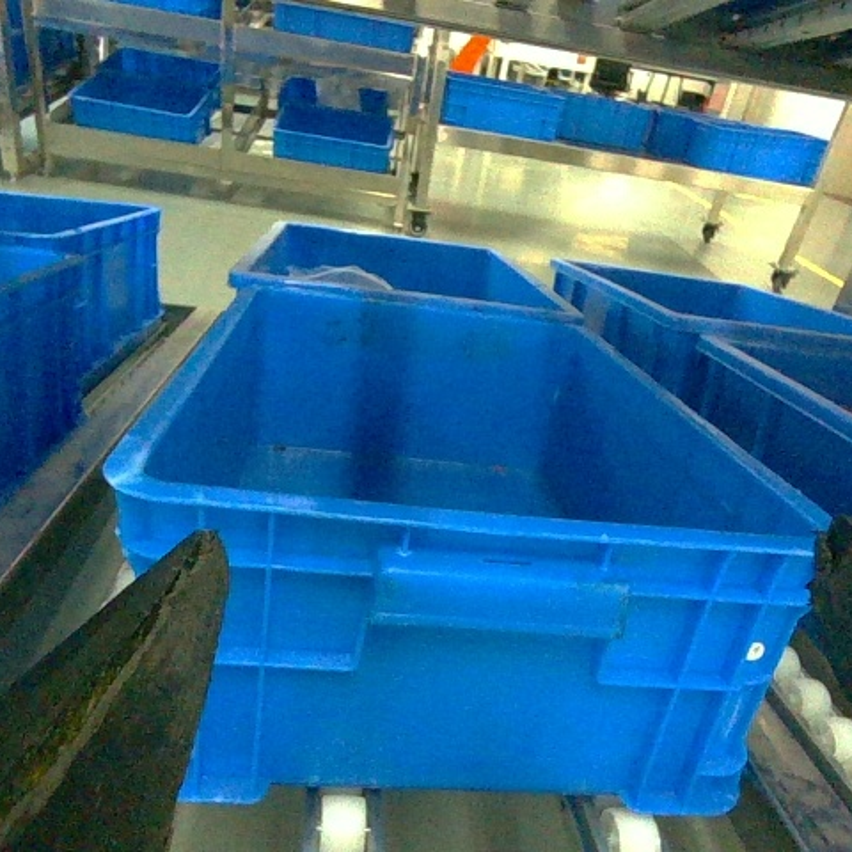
1. How far forward of the tool tip is the blue crate near (x=442, y=533), along the tool axis? Tell me briefly.
Something like 141 millimeters.
2. Give the lateral move that would center the gripper on the blue crate near (x=442, y=533). Tell me briefly.
Should be 2 millimeters to the left.
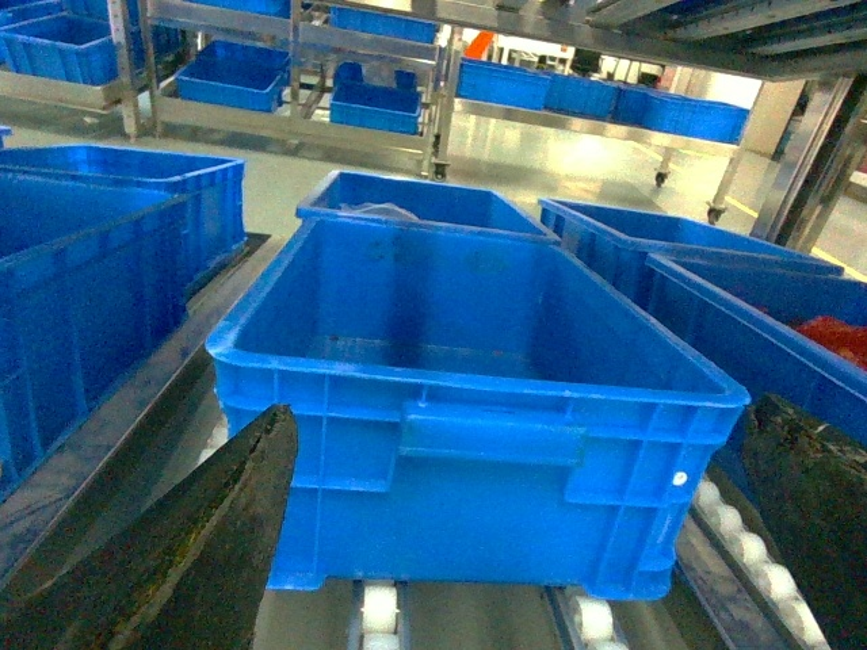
3. How far forward of the tool tip is the crate, along the tool axis? Tell me briefly.
Something like 159 millimeters.
4. Give the lateral move that would center the gripper on the crate. Tell me briefly.
Should be 2 millimeters to the left.
